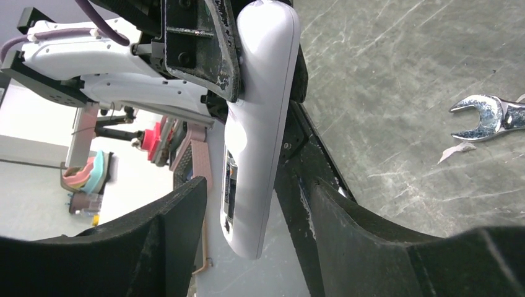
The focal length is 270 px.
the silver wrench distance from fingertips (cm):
22.1
